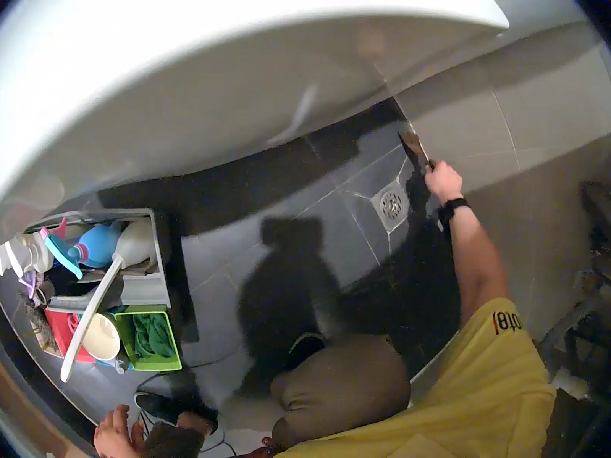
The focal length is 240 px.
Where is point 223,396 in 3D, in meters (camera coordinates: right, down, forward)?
(-0.212, 0.441, 0.474)

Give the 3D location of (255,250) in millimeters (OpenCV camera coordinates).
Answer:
(-101, 43, 467)

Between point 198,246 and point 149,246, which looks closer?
point 149,246

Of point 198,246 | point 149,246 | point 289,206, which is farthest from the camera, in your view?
point 289,206

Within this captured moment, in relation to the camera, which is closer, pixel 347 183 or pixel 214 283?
pixel 214 283

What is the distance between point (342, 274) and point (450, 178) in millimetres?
325

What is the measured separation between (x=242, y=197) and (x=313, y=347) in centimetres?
38.6

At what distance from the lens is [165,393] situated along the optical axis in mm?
407

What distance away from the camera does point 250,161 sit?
442 mm

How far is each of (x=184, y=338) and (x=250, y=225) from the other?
0.962 ft

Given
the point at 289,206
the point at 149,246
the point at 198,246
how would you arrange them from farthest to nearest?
1. the point at 289,206
2. the point at 198,246
3. the point at 149,246

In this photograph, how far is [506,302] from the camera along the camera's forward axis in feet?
0.686

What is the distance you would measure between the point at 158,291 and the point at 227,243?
17.7cm

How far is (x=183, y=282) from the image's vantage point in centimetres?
42.2

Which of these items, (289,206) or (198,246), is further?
(289,206)

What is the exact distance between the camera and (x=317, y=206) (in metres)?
0.500

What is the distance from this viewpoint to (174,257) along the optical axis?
0.416 m

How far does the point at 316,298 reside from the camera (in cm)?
51.6

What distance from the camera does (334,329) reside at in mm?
529

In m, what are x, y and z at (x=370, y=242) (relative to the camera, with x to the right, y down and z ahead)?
(0.155, 0.031, 0.547)

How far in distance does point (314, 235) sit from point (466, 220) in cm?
31.3

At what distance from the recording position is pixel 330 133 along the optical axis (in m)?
0.485

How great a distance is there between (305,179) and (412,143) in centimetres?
32.5
